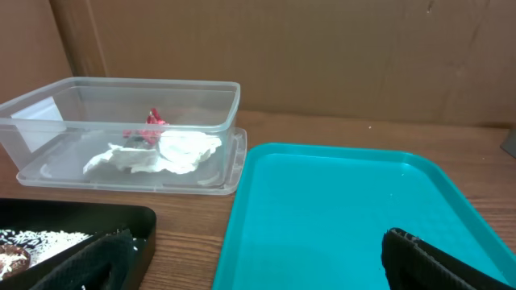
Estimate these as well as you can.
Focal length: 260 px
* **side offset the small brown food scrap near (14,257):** 22.6 cm left.
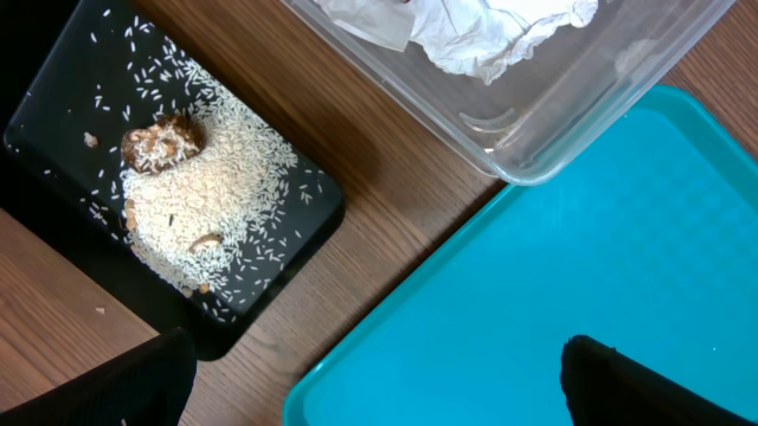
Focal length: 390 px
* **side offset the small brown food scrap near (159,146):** 16.3 cm left.
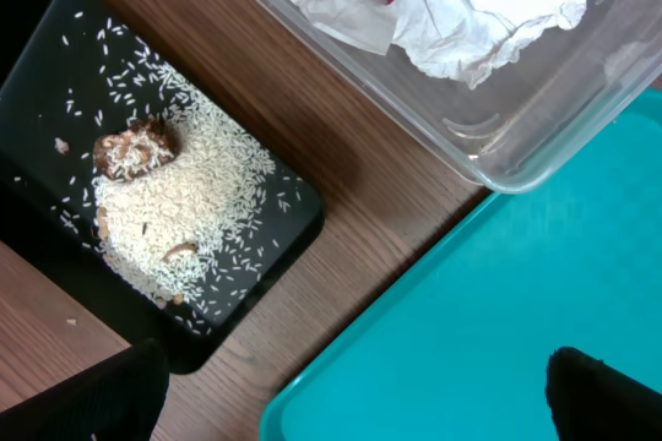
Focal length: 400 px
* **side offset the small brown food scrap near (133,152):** 16.2 cm left.
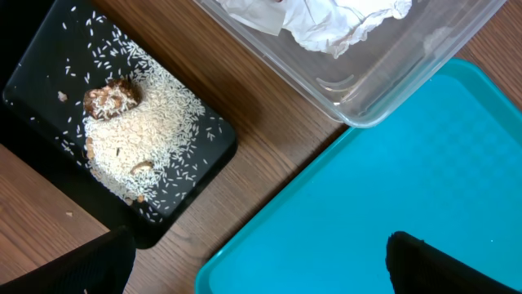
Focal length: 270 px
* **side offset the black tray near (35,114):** 27.6 cm left.
